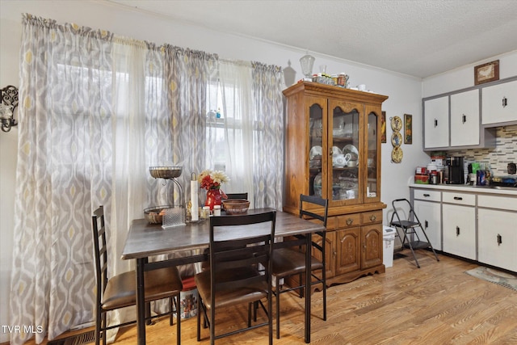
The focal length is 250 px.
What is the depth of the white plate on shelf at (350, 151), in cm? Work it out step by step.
Edges: (342, 151), (358, 151)
True size ~ 18.8 cm
Size in the image = 358 - 342 = 16 px
Depth = focal length * true size / size in the image = 250 * 18.8 / 16 = 293.8 cm
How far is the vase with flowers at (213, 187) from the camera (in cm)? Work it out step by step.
Edges: (211, 170), (211, 210)
True size ~ 34.3 cm
Size in the image = 210 - 170 = 40 px
Depth = focal length * true size / size in the image = 250 * 34.3 / 40 = 214.4 cm
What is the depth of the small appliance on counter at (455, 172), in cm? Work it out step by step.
Edges: (454, 156), (454, 184)
True size ~ 40.2 cm
Size in the image = 184 - 156 = 28 px
Depth = focal length * true size / size in the image = 250 * 40.2 / 28 = 358.9 cm
